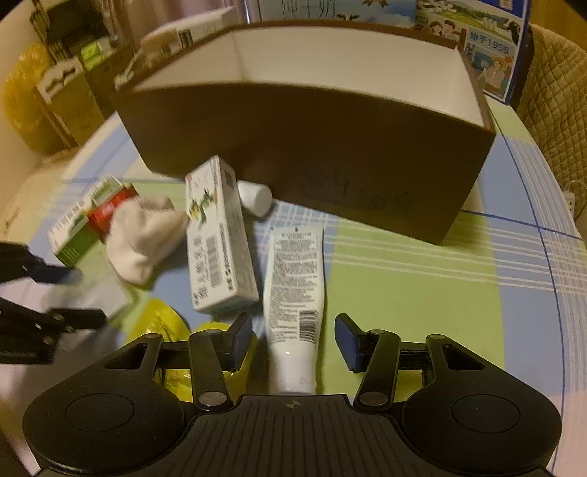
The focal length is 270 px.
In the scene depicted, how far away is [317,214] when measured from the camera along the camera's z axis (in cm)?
24.0

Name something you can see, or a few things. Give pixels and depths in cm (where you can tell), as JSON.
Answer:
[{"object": "checked tablecloth", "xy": [421, 278], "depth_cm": 19.7}, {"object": "blue illustrated carton", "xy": [477, 37]}, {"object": "small white bottle", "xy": [256, 198], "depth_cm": 22.7}, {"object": "brown box", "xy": [312, 146], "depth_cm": 18.1}, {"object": "white tube", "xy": [293, 278], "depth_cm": 19.9}]

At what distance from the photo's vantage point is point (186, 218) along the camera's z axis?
203mm

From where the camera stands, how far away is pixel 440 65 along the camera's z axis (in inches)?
10.07

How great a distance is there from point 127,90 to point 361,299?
31.7cm

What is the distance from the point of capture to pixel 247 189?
22.9 cm

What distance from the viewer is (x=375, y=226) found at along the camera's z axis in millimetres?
226

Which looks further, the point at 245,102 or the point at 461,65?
the point at 461,65

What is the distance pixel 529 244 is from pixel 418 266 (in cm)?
13.6

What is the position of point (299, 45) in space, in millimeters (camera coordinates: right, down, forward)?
(9, -303, 314)

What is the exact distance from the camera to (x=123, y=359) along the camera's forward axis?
0.070m

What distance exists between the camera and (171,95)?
182 millimetres

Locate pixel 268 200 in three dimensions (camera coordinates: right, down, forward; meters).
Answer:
(-0.021, -0.047, 0.238)

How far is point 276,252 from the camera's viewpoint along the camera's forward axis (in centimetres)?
21.7

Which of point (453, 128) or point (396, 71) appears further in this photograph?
point (396, 71)

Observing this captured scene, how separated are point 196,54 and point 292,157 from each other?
25.7 cm

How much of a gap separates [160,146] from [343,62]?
27.2cm

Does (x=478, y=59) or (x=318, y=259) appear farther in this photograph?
(x=478, y=59)
